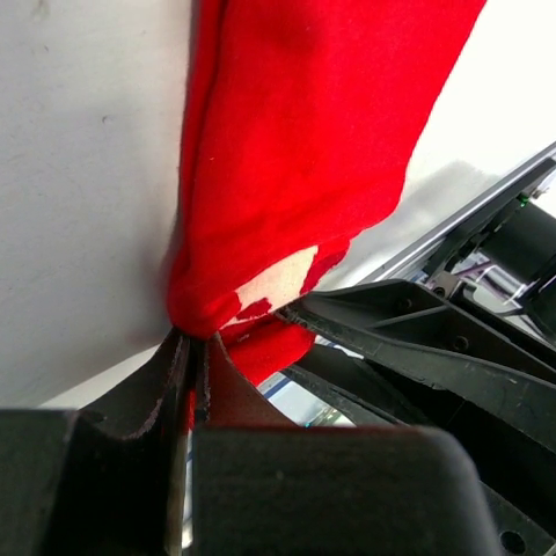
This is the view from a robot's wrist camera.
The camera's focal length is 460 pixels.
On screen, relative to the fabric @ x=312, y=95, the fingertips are lower.
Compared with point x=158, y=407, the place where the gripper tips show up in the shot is higher.
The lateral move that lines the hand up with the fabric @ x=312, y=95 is 3 cm right.
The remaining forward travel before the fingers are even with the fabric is 1 cm.
